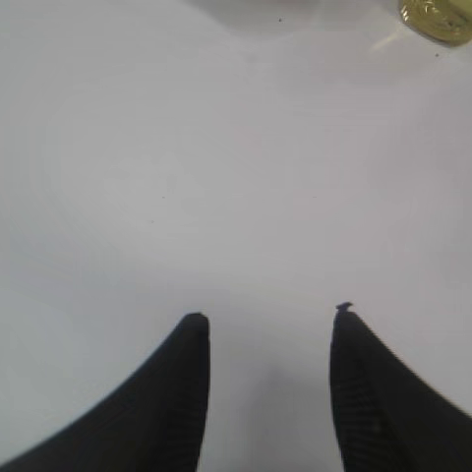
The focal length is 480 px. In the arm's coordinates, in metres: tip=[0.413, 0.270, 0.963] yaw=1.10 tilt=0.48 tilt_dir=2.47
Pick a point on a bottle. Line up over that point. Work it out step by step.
Bottle: at (452, 22)
Going straight down, the gripper lands at: (234, 299)
Gap right in the picture ≈ 0.146 m
Gap up in the picture ≈ 0.191 m
Picture right, in the arm's axes = (cos(yaw), sin(yaw)) = (cos(1.10), sin(1.10)) = (0.454, 0.891)
Picture up, in the arm's axes = (-sin(yaw), cos(yaw)) = (-0.891, 0.454)
Move = gap right · picture right + gap up · picture up = 0.146 · (0.454, 0.891) + 0.191 · (-0.891, 0.454) = (-0.104, 0.217) m
Goal = tip + move = (0.413, 0.270) + (-0.104, 0.217) = (0.309, 0.487) m
Distance to move = √((-0.104)² + 0.217²) = 0.241 m
Lined up to begin with (within 0.02 m)? 0.241 ≥ 0.02, so no
